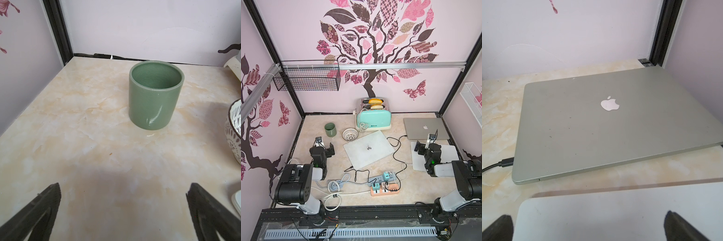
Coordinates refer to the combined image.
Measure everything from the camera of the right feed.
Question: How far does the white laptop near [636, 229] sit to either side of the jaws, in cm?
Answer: 4.7 centimetres to the right

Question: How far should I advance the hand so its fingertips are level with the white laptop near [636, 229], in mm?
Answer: about 39 millimetres

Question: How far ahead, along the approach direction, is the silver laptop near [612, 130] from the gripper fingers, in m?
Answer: about 0.165 metres

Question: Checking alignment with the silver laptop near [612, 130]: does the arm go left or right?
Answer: right

